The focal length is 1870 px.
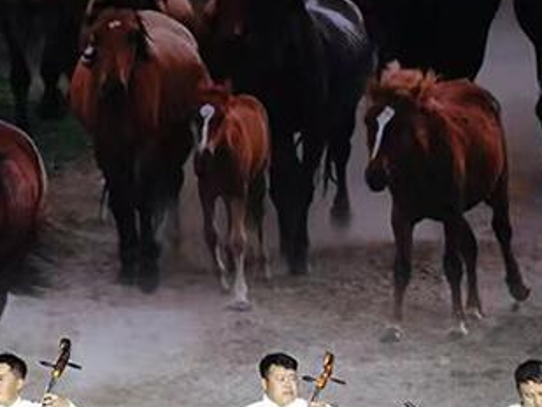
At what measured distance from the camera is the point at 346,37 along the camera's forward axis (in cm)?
1025

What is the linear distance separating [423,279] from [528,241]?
612 millimetres

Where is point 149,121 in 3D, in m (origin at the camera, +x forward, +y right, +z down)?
(10.12, -0.66, -0.44)

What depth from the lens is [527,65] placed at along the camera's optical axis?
10296mm

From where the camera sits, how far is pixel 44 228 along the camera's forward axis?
33.0 feet

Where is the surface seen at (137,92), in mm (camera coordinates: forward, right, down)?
(10115, -724, -605)

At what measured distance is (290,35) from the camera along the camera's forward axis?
1019 centimetres

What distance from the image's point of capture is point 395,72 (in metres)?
10.2

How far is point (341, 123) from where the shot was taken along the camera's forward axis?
402 inches

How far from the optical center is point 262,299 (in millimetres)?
10043

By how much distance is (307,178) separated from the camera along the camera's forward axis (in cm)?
1019

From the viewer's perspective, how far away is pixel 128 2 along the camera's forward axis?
10.1m

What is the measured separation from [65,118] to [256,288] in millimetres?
1394

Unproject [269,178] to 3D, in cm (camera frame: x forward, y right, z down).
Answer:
(1016, -1, -14)

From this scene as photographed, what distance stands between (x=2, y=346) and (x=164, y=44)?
1853 millimetres

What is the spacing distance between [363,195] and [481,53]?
3.30ft

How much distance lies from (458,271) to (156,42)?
2041 mm

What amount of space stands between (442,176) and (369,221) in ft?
1.57
